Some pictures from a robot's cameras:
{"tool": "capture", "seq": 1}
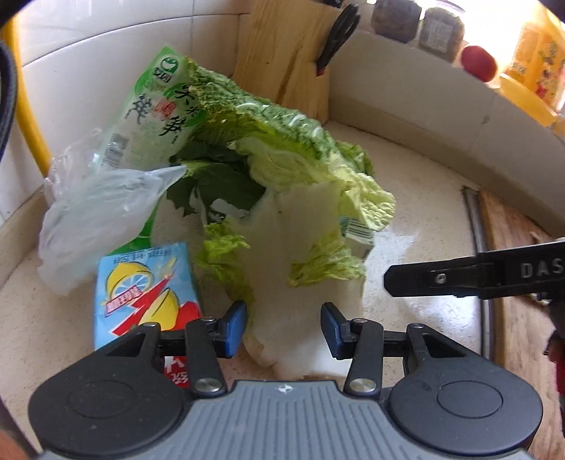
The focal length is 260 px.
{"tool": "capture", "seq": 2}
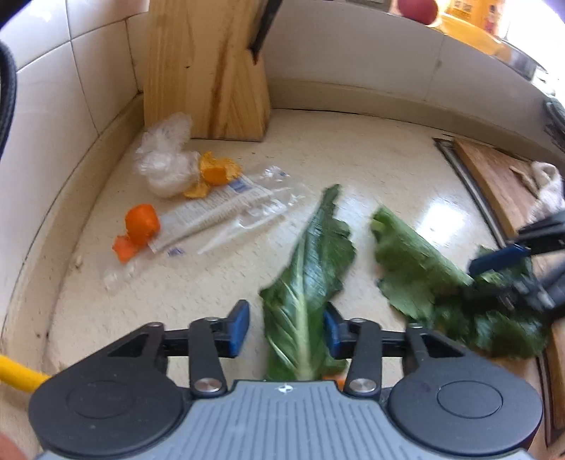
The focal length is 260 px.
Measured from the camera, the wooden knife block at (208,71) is 22.4 cm away.
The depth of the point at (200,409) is 5.3 cm.
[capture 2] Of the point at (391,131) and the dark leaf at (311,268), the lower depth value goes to the dark leaf at (311,268).
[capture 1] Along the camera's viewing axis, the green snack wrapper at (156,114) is 17.8 cm out.
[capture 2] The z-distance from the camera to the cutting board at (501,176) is 26.1 cm.
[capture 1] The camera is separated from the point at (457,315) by 18.5 cm.
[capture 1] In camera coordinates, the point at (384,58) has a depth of 31.6 cm.
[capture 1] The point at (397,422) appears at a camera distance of 4.6 cm.
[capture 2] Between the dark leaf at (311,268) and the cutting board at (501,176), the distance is 32.3 cm.
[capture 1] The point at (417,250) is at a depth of 22.9 cm.
